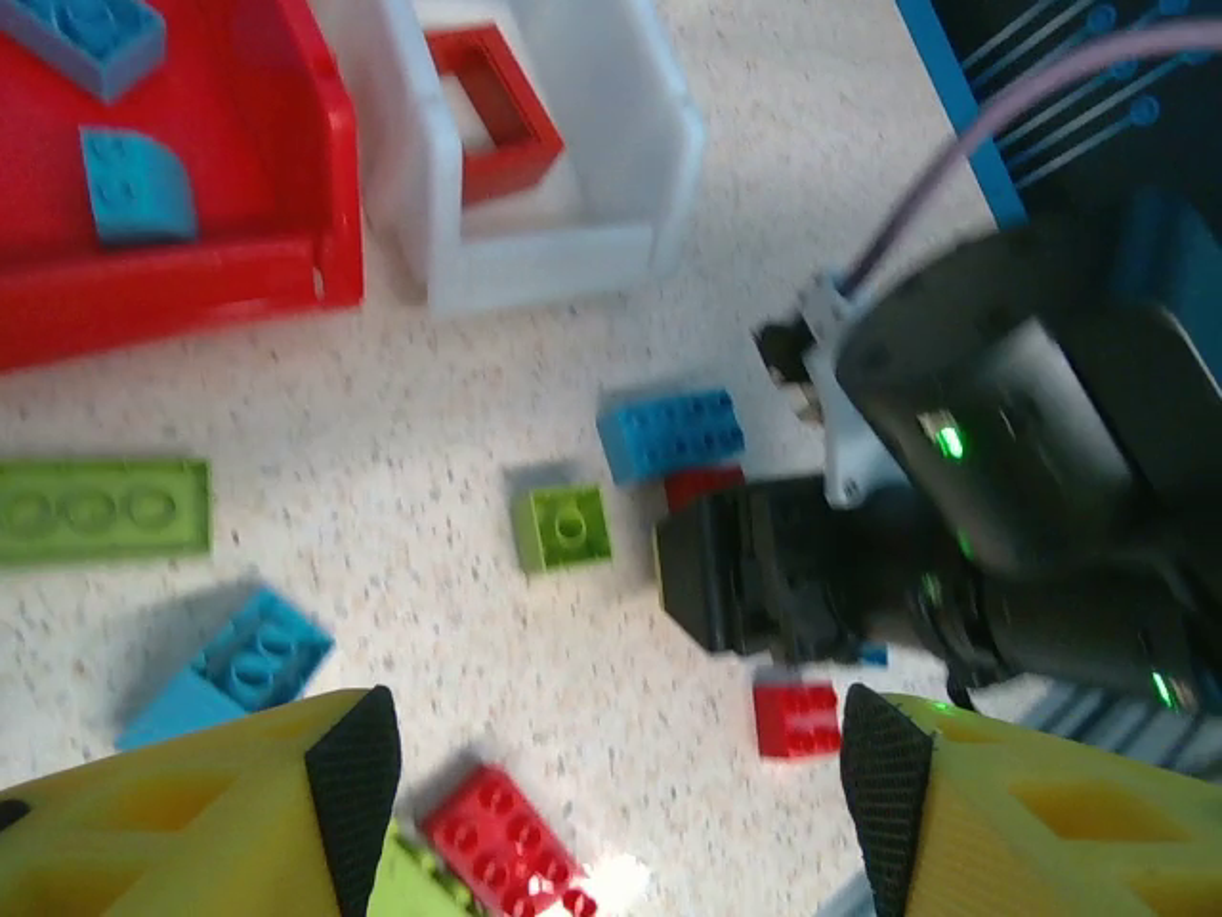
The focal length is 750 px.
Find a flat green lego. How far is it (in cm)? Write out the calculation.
Position in the image: (96, 507)
Edge pixels: (103, 457), (107, 560)
Apparent size = √((107 - 103)² + (560 - 457)²) = 103 px
True size ≈ 3.2 cm
Depth = focal length × true size / apparent size = 750 × 3.2 / 103 = 23.3 cm
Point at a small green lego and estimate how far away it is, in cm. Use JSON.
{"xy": [564, 526], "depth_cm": 29.3}
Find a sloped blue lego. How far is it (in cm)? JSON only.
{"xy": [239, 660], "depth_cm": 22.0}
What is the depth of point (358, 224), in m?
0.247
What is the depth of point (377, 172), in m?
0.292
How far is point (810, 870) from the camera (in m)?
0.327
